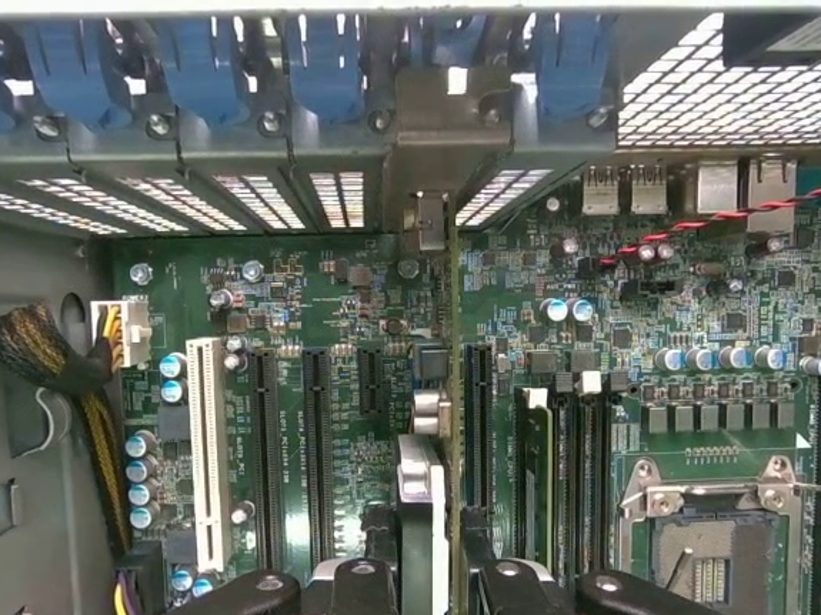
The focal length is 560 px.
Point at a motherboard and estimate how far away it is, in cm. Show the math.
Position in the image: (638, 388)
Edge pixels: (122, 375), (813, 421)
Apparent size = sqrt((813 - 122)^2 + (421 - 375)^2) = 693 px
True size ≈ 27.4 cm
Depth = focal length * true size / apparent size = 560 * 27.4 / 693 = 22.1 cm
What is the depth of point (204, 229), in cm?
19.1
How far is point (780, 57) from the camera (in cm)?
8.7
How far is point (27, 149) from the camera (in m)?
0.102
